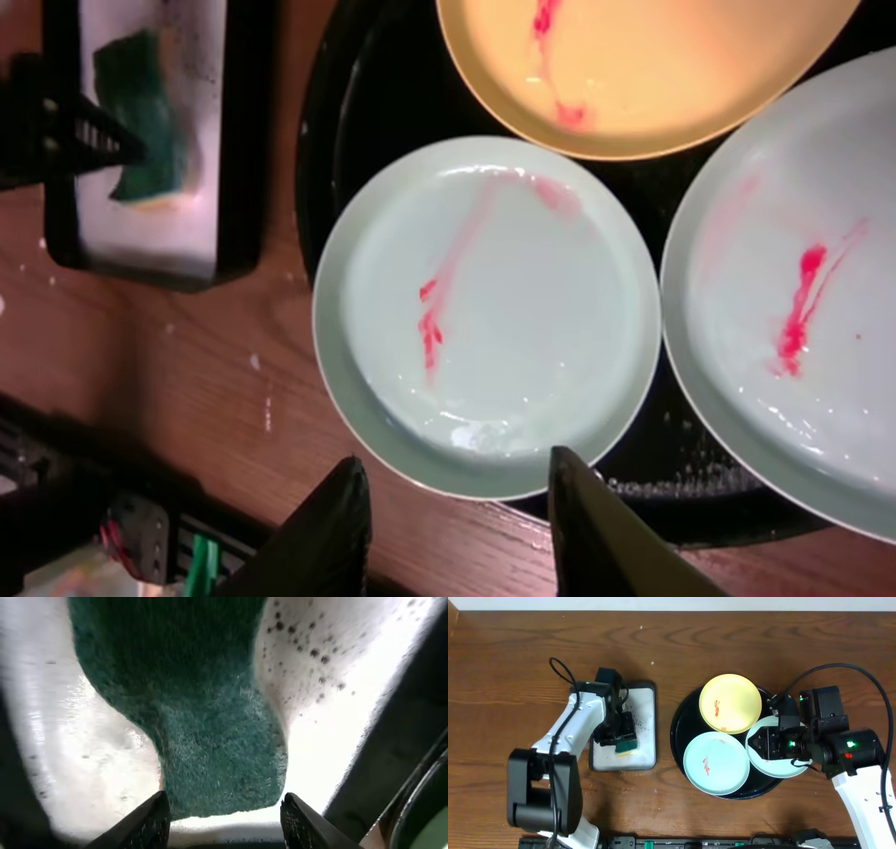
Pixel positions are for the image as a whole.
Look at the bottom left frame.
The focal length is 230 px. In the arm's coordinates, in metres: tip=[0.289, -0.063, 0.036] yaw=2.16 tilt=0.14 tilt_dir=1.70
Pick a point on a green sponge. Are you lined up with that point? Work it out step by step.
Green sponge: pixel (183, 702)
Where the gripper would land: (218, 767)
Error right in the picture ≈ -0.015 m
Error up in the picture ≈ 0.037 m
Picture right, in the arm's axes = (cos(yaw), sin(yaw)) = (cos(2.16), sin(2.16)) = (-0.556, 0.831)
Picture up, in the arm's axes = (-sin(yaw), cos(yaw)) = (-0.831, -0.556)
Move = error right × picture right + error up × picture up = -0.015 × (-0.556, 0.831) + 0.037 × (-0.831, -0.556) = (-0.022, -0.033) m
Goal = tip + move = (0.289, -0.063) + (-0.022, -0.033) = (0.267, -0.096) m
Distance to move = √((-0.022)² + (-0.033)²) = 0.040 m
Lined up (within 0.02 m)? 0.040 ≥ 0.02, so no
